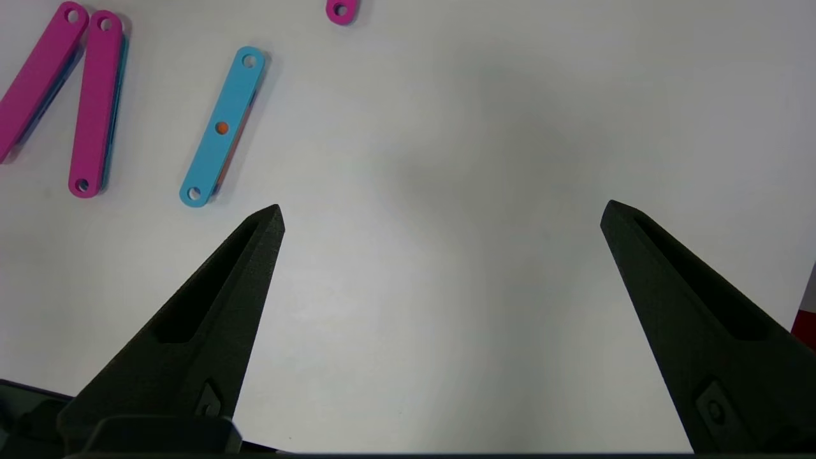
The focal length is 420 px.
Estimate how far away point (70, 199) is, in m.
0.30
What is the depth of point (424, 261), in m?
0.31
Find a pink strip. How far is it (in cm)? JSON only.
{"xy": [103, 53], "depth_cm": 28.4}
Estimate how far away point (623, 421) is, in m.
0.33
